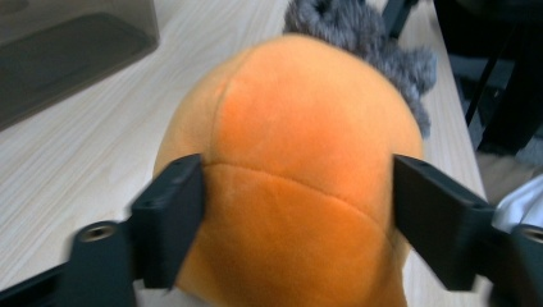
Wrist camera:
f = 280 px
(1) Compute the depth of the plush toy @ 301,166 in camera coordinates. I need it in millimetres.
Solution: Around 81 millimetres.
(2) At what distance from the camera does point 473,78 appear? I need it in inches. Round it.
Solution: Around 54 inches.
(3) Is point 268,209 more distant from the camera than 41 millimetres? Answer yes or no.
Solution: Yes.
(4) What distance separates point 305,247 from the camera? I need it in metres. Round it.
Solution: Around 0.08 metres.
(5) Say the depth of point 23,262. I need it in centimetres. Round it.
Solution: Around 15 centimetres.
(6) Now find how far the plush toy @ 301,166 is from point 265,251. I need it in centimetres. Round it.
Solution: Around 3 centimetres.
